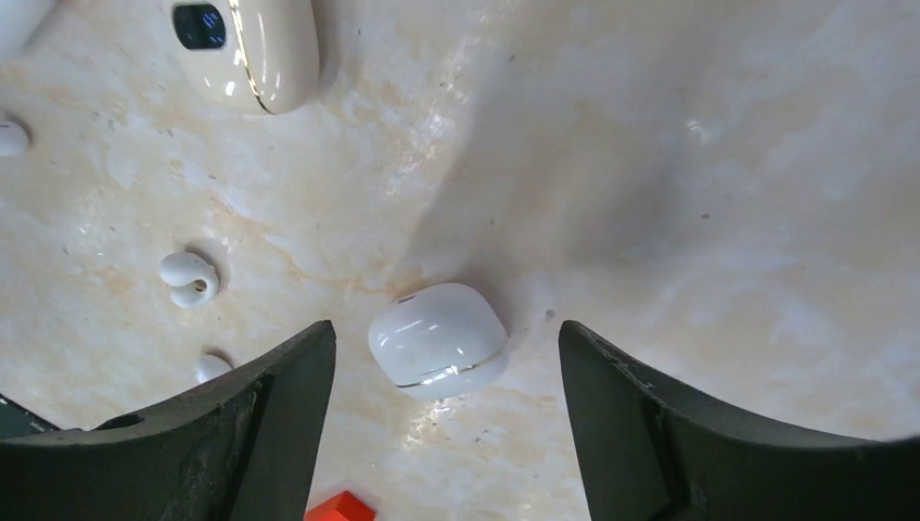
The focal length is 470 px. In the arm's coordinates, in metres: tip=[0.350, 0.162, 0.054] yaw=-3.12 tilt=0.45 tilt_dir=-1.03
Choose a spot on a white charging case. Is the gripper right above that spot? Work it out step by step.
White charging case: pixel (435, 335)
Going straight down, the gripper lands at: (472, 273)
Offset right in the picture ≈ -0.010 m
Offset up in the picture ≈ -0.019 m
Picture right, in the arm's axes = (cos(yaw), sin(yaw)) = (cos(-3.12), sin(-3.12)) = (-1.000, -0.022)
Picture up, in the arm's axes = (-sin(yaw), cos(yaw)) = (0.022, -1.000)
Move = offset right × picture right + offset up × picture up = -0.010 × (-1.000, -0.022) + (-0.019) × (0.022, -1.000) = (0.010, 0.019) m
Target = tip + move = (0.350, 0.162) + (0.010, 0.019) = (0.360, 0.181) m
Length of the move = √(0.010² + 0.019²) = 0.021 m
Lined up (within 0.02 m)? 0.021 ≥ 0.02, so no
